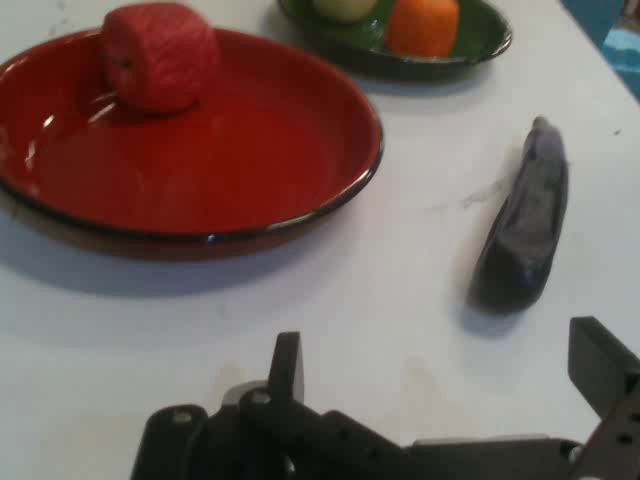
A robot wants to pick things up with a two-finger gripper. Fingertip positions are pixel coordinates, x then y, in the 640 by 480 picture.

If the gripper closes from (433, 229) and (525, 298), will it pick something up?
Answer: No

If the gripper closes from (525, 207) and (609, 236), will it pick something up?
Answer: No

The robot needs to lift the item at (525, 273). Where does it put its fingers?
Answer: [[489, 193], [571, 225]]

